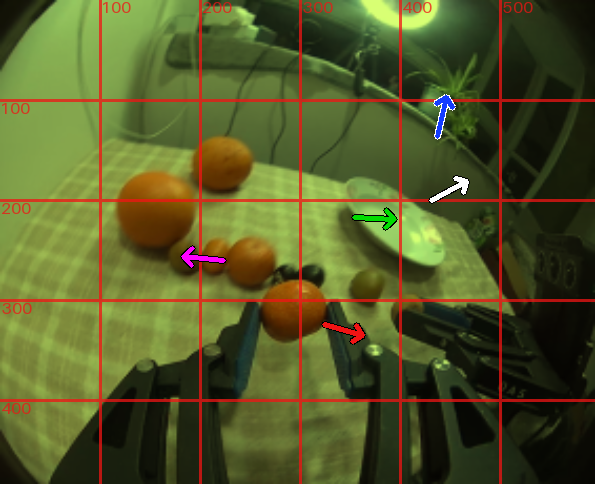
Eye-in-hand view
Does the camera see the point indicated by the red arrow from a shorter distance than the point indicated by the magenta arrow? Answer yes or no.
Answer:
yes
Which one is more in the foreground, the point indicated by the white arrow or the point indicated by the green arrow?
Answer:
the point indicated by the green arrow
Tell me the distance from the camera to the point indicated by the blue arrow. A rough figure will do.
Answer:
438 millimetres
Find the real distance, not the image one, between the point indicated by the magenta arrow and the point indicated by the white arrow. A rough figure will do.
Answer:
859 millimetres
